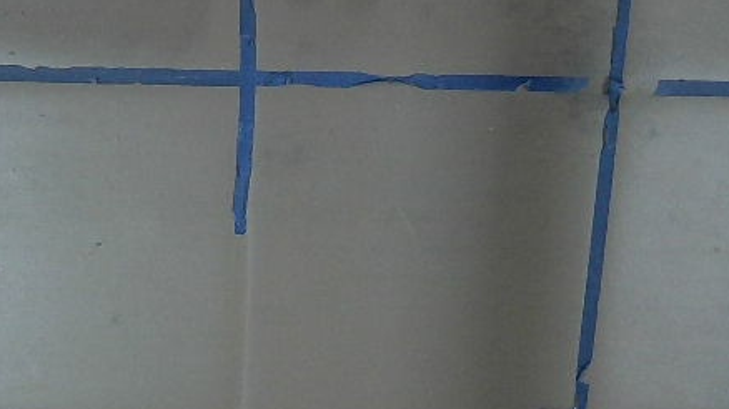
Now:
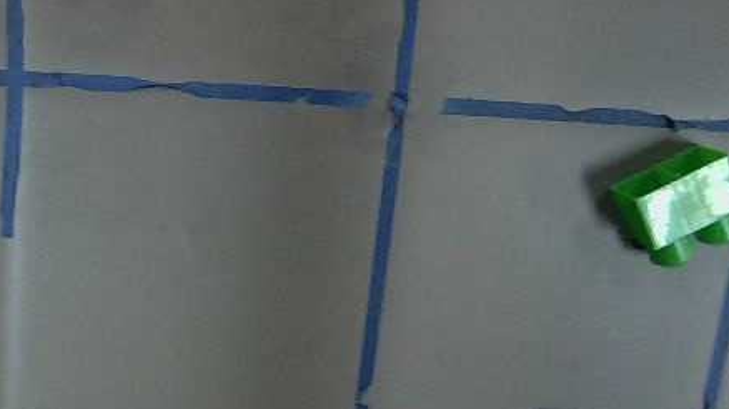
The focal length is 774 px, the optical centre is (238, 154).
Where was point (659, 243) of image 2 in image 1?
out of view
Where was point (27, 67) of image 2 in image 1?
[259, 67]
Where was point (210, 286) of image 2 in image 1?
[434, 273]
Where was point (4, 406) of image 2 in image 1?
[237, 402]
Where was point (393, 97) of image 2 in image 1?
[609, 81]
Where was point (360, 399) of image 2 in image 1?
[580, 379]
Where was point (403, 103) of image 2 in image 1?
[619, 87]
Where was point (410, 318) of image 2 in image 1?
[627, 296]
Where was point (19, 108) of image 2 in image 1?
[251, 108]
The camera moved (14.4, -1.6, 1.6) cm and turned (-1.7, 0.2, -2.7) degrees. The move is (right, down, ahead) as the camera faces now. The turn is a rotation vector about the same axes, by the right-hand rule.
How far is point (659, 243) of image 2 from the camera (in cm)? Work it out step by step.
Match in image 1: out of view, so can't triangulate
Depth ~ 47.3 cm
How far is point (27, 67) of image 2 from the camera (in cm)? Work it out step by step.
Match in image 1: (259, 67)
Lens distortion: small
With the camera's turn undone = (259, 67) rotated by (1.7, -0.2, 2.7) degrees = (261, 45)
Disparity in x = 261 - 27 = 234 px
Pixels from centre = 261 - 238 = 23 px
Depth = (focal length * move right - pixels from centre * move ahead) / disparity = (774 * 14.4 - 23 * 1.6) / 234 = (11145.6 - 36.8) / 234 = 11108.8 / 234 = 47.5 cm
